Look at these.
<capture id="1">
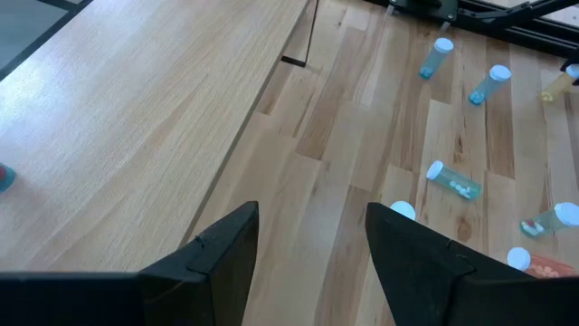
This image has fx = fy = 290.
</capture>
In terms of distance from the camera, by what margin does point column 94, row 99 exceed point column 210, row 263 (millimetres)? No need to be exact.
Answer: 172 millimeters
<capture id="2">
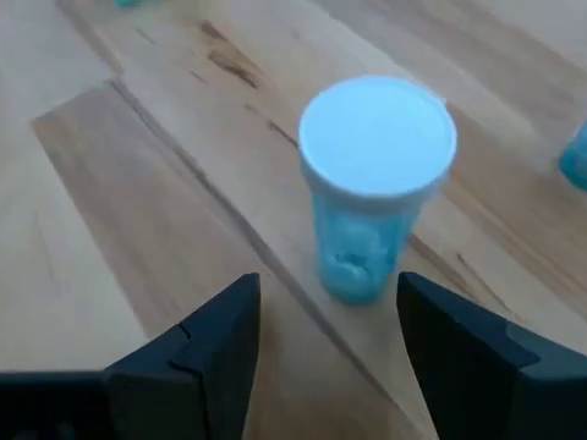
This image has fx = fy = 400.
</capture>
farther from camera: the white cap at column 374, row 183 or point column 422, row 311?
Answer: point column 422, row 311
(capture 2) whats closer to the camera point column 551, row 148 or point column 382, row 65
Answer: point column 551, row 148
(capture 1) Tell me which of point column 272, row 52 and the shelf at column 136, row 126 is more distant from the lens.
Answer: point column 272, row 52
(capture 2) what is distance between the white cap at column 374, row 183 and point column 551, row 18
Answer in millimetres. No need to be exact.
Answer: 165 millimeters
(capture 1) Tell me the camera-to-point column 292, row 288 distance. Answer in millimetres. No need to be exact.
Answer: 319 millimeters
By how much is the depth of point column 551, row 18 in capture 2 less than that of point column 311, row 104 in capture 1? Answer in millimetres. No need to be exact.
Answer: 270 millimeters
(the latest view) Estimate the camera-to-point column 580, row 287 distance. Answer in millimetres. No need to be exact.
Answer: 114 millimeters
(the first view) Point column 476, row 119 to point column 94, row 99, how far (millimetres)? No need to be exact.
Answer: 496 millimeters
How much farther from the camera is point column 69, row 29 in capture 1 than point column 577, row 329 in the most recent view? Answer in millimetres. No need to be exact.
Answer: 157 millimeters
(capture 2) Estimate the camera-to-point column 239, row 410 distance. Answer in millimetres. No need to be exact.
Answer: 82 millimeters
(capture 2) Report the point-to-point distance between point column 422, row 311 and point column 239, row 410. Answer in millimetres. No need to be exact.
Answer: 45 millimeters
